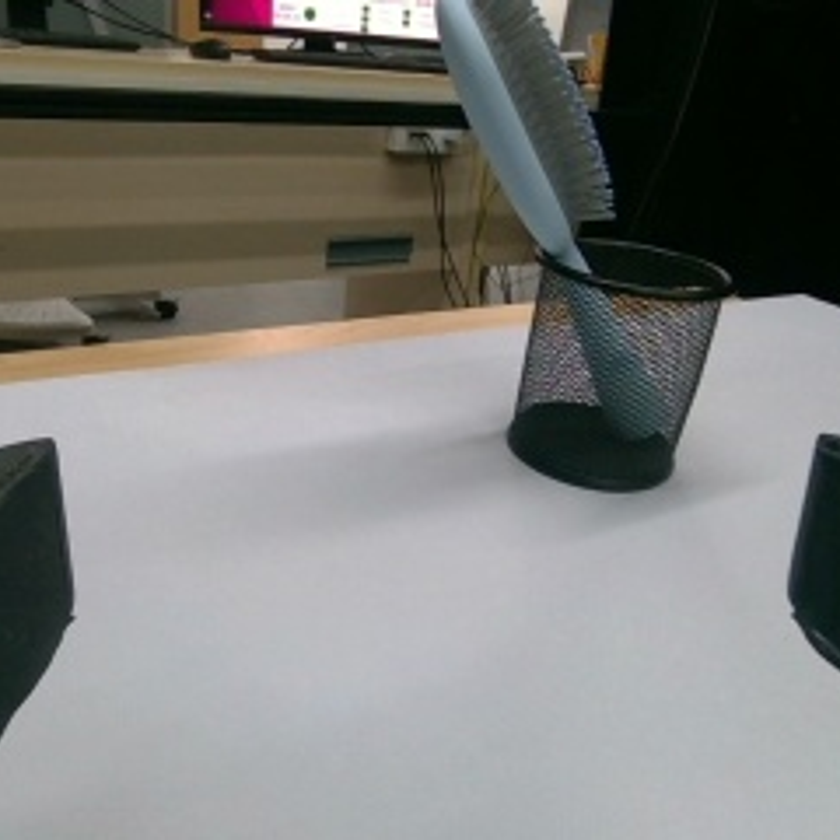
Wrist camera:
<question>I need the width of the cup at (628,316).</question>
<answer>78 mm.</answer>
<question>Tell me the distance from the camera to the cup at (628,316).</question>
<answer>319 mm.</answer>
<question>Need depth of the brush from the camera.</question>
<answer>298 mm.</answer>
